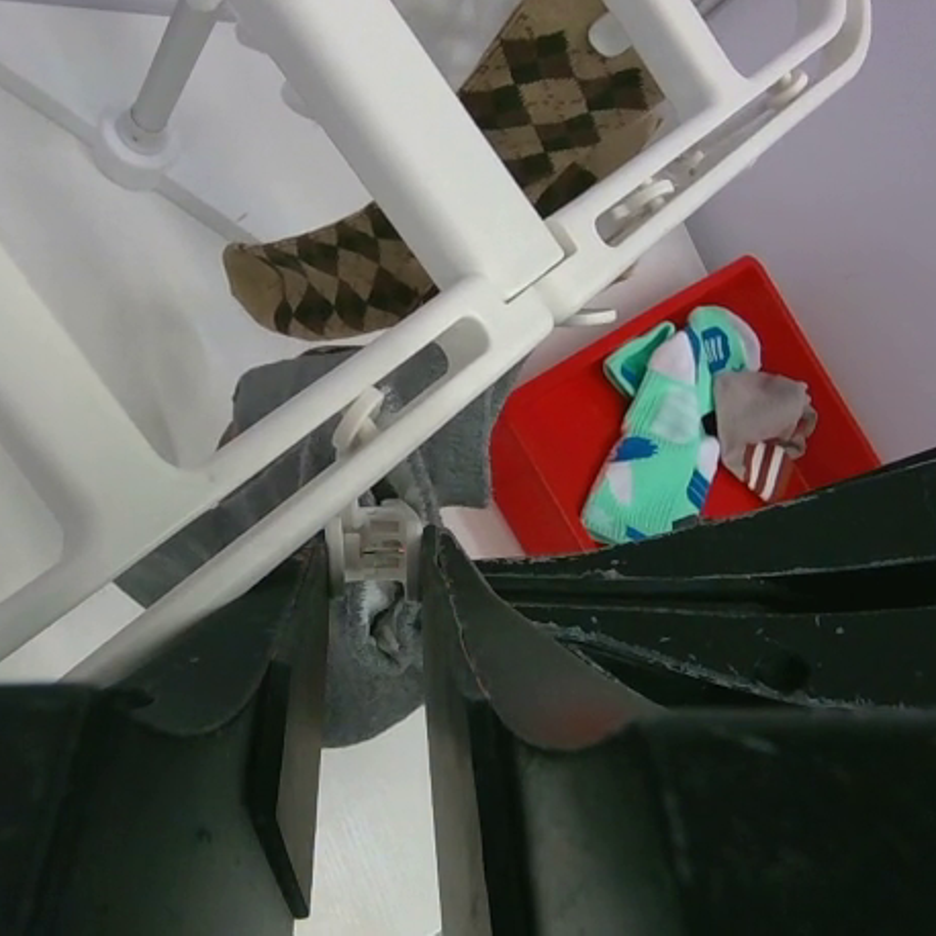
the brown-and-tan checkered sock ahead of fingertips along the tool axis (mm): 129
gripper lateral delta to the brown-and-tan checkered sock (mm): right: 52
